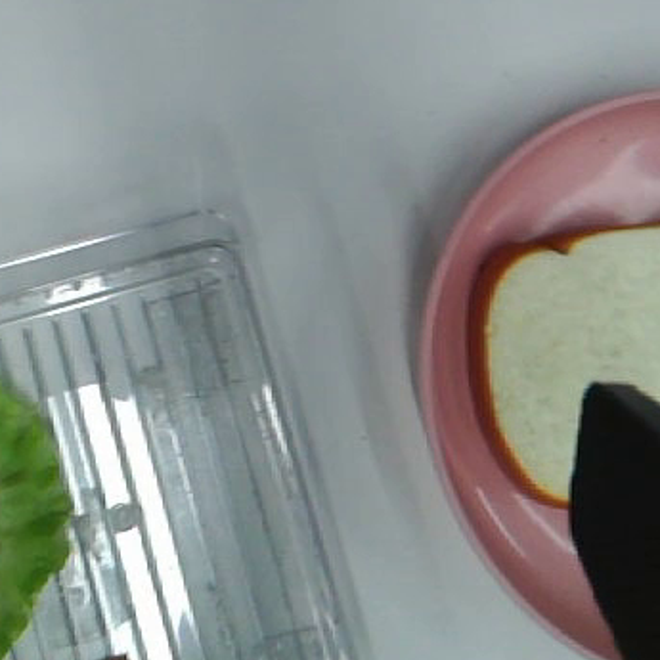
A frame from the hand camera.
1. what sideways move puts the gripper in line with the lettuce leaf?
8.5 cm left
2. By how much should the gripper move forward to bring its tips level with the lettuce leaf?
about 18.1 cm
3. In the end effector's frame, what's the up/down move from the current aim to the lettuce leaf?
15.0 cm down
